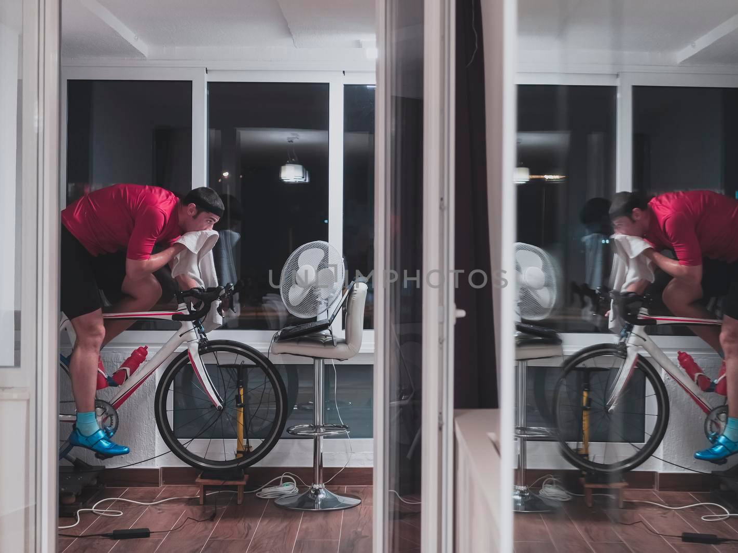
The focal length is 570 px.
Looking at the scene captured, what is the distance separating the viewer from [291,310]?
3.31 meters

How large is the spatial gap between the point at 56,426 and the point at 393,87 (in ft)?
5.28

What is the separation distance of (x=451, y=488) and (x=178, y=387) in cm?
236

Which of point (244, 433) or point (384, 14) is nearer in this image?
point (384, 14)

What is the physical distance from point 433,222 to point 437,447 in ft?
2.04

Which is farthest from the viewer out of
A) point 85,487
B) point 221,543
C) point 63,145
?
point 85,487

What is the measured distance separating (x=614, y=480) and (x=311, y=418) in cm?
312

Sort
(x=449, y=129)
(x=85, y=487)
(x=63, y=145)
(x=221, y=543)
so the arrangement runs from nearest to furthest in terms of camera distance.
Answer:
(x=449, y=129), (x=63, y=145), (x=221, y=543), (x=85, y=487)

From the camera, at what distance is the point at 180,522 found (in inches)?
118

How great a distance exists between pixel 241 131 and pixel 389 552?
265cm

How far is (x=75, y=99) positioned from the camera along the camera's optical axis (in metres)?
3.55

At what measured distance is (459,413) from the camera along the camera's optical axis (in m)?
1.86

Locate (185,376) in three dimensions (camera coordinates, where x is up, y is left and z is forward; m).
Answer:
(-0.62, 1.13, 3.57)

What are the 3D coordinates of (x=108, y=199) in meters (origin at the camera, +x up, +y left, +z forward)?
(0.43, 1.46, 3.27)

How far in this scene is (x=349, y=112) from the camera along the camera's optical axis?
11.7ft

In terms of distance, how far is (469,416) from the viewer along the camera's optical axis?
1.82 meters

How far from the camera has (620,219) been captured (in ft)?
1.76

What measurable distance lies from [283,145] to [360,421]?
1.77m

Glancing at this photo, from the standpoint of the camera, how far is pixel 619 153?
541mm

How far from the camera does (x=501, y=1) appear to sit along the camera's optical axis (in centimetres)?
147

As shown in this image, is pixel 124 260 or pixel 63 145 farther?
pixel 124 260

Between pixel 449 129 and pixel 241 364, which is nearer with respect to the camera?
pixel 449 129

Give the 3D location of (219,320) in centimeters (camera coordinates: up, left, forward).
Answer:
(-27, 90, 349)
